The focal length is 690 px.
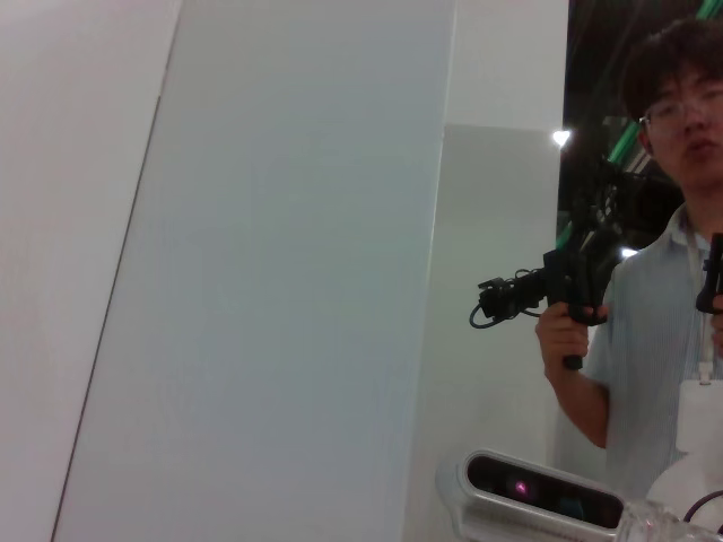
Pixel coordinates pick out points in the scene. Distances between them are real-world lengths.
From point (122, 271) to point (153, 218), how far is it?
7.8cm

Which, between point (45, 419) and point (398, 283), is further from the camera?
point (398, 283)

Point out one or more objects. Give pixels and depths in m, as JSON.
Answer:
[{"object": "person", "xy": [678, 283], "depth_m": 1.059}]

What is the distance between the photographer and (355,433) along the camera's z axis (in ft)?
2.721

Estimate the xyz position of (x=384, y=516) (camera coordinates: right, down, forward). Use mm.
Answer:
(36, 283, 806)

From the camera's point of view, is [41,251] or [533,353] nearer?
[41,251]

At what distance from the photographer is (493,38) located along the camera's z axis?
2131mm

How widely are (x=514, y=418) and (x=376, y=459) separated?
1121 mm

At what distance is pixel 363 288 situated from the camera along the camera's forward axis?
2.889 feet

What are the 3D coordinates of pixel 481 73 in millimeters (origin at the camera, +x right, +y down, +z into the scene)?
(387, -609, 2096)

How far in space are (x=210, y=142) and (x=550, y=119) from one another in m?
1.412

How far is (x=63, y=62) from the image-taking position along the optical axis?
689 millimetres

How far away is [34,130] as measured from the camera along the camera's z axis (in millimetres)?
649

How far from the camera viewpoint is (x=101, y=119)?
77.8 cm

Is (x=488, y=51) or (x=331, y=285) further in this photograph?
(x=488, y=51)

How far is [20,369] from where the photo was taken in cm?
67.1

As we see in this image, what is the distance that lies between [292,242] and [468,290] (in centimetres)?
112.3

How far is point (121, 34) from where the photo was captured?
2.648ft
